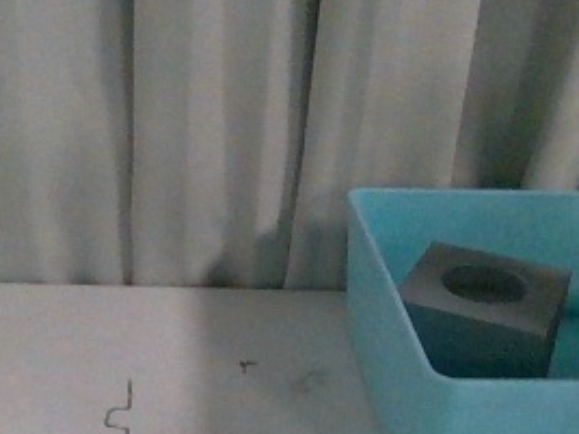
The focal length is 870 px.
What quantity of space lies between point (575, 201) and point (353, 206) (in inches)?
6.50

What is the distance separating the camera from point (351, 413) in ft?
1.783

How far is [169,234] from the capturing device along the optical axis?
650mm

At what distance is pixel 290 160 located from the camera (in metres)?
0.634

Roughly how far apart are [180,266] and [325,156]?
0.463 ft

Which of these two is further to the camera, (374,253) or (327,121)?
(327,121)

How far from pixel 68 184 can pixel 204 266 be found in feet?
0.406

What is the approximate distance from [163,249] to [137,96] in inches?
4.91

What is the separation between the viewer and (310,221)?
2.131ft

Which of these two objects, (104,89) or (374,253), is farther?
(104,89)

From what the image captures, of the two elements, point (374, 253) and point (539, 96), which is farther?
point (539, 96)

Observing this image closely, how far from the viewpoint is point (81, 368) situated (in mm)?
561

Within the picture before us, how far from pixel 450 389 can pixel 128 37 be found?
0.321 metres

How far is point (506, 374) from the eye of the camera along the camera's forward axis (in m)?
0.504

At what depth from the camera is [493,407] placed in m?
0.412

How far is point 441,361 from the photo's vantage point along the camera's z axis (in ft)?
1.681

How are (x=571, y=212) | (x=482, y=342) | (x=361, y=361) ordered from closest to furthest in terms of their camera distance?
(x=482, y=342) < (x=361, y=361) < (x=571, y=212)

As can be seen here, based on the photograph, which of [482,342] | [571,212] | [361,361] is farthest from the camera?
[571,212]

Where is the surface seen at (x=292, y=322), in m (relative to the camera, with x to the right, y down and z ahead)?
(0.002, 0.078, 0.636)

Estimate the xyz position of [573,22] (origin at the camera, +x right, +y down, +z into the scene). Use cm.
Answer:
(18.4, -12.5, 61.2)

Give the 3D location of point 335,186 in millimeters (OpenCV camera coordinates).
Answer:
(32, -20, 634)

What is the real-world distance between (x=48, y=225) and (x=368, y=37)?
26.3cm

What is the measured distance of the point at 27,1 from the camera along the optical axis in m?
0.552
